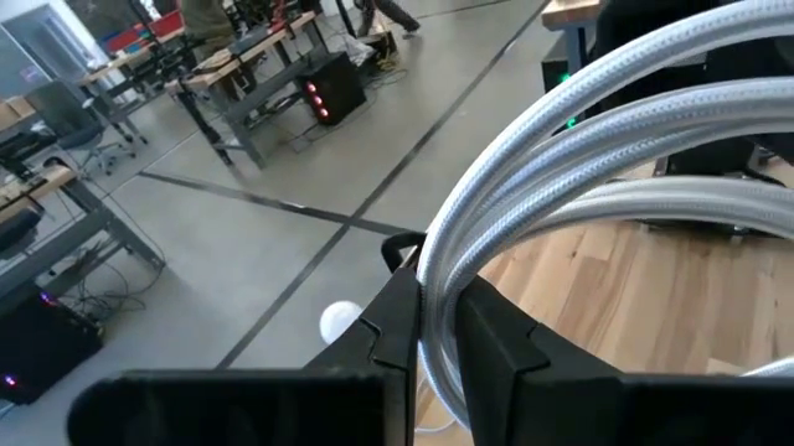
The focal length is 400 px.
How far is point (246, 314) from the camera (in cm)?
217.8
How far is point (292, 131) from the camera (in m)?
3.885
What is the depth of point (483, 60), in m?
3.689
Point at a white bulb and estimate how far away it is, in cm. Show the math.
Pixel: (343, 311)
Endpoints: (322, 333), (352, 303)
Size in pixels = √((352 - 322)² + (333 - 303)²) = 42 px
Physical size ≈ 5.3 cm
Depth = focal length · physical size / size in pixels = 400 · 5.3 / 42 = 50.5 cm
